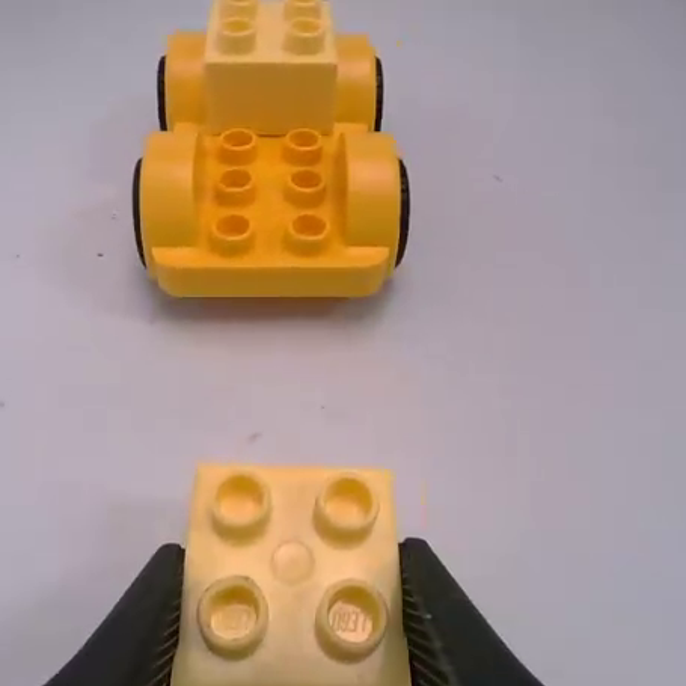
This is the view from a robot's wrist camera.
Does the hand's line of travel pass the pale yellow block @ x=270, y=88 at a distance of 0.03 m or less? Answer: No.
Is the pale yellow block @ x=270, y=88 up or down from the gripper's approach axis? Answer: Up.
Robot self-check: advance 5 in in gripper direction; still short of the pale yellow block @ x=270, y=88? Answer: No.
